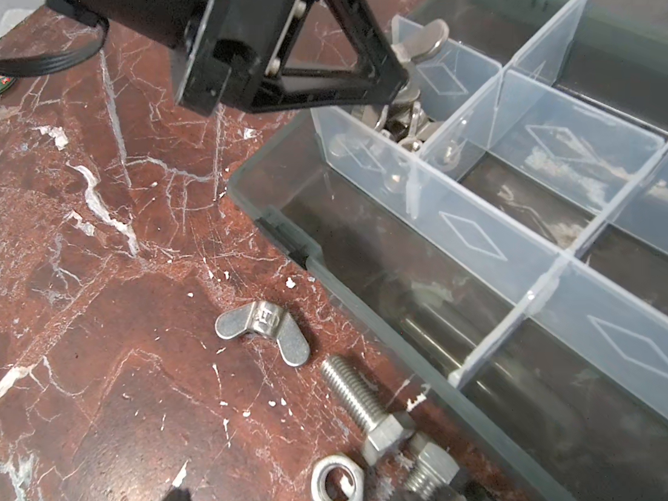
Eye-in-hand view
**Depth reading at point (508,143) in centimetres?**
~24.1 cm

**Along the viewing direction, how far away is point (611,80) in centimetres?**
~25.1 cm

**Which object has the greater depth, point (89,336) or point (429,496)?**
point (89,336)

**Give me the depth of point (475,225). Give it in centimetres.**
~19.1 cm

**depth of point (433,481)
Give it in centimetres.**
~16.9 cm

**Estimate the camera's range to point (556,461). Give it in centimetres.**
~18.2 cm

